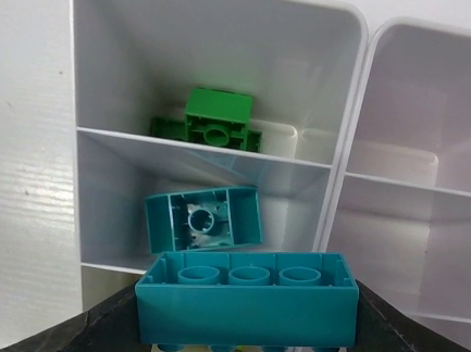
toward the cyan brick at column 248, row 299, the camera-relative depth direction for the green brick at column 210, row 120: closer
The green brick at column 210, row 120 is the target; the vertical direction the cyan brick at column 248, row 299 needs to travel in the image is up.
